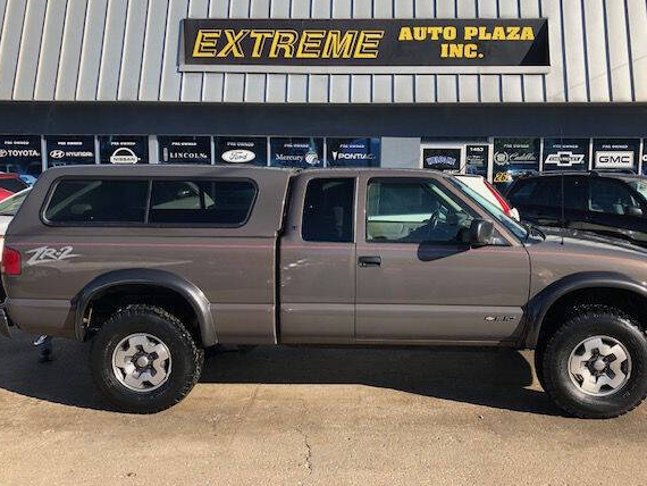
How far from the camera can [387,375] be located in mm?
4899

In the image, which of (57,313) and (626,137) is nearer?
(57,313)

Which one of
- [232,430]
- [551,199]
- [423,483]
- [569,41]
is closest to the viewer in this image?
[423,483]

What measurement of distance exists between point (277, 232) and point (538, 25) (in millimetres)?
11163

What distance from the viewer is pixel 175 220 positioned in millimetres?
4198

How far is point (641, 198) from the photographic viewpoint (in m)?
7.53

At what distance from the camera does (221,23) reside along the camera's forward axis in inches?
525

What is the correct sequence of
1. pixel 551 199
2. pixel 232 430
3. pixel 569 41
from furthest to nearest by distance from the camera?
pixel 569 41
pixel 551 199
pixel 232 430

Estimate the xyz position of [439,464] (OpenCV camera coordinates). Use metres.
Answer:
(0.68, 1.29, 3.38)

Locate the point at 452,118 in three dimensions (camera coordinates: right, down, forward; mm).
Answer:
(3112, -3002, 13921)

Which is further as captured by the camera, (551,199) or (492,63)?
(492,63)

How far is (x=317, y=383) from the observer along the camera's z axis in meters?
4.74

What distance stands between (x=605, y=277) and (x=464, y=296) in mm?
933

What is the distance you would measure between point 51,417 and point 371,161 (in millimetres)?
11081

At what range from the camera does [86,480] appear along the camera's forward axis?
3.28m

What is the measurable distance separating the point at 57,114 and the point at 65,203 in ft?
38.7

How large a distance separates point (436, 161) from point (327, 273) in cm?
1077

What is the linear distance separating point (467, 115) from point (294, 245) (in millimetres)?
10962

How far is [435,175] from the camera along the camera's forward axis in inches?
163

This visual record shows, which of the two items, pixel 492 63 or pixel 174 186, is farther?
pixel 492 63

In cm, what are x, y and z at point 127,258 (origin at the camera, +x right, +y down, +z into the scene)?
(-136, 11, 408)

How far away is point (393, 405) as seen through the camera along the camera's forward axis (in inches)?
167

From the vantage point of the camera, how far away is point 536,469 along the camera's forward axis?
331 centimetres
